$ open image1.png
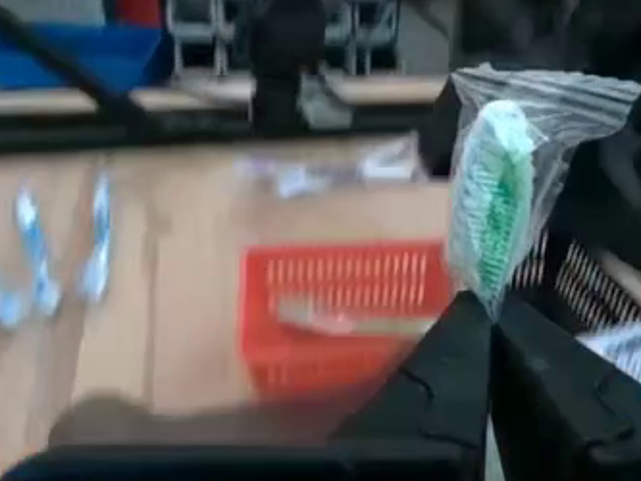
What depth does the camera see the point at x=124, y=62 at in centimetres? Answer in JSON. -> {"result_cm": 210.5}
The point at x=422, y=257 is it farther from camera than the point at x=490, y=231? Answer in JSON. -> {"result": true}
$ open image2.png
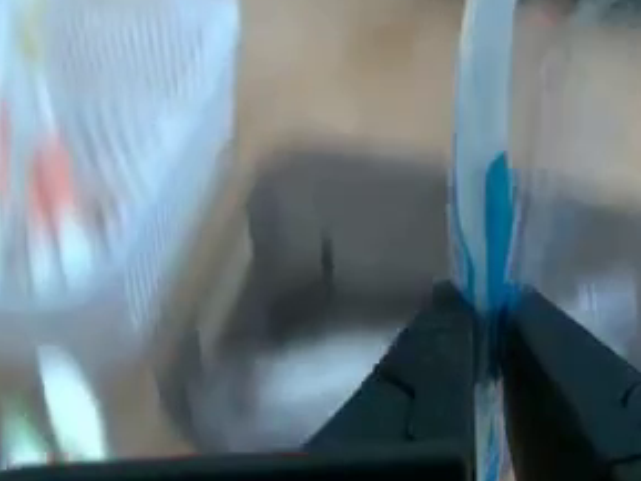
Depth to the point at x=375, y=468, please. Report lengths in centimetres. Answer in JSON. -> {"result_cm": 3.7}
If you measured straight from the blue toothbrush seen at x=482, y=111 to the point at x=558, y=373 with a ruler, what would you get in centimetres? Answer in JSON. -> {"result_cm": 3.4}
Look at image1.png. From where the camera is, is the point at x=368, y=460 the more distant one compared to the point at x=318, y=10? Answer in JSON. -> {"result": false}
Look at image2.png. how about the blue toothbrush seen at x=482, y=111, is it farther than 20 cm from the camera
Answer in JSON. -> {"result": false}
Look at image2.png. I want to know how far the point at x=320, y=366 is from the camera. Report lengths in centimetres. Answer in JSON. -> {"result_cm": 26.8}
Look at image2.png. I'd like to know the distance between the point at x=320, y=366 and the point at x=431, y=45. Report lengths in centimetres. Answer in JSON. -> {"result_cm": 27.7}
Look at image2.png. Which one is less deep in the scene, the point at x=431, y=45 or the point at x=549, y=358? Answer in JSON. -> {"result": "point at x=549, y=358"}
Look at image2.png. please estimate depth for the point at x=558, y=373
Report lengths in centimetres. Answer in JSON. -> {"result_cm": 7.4}
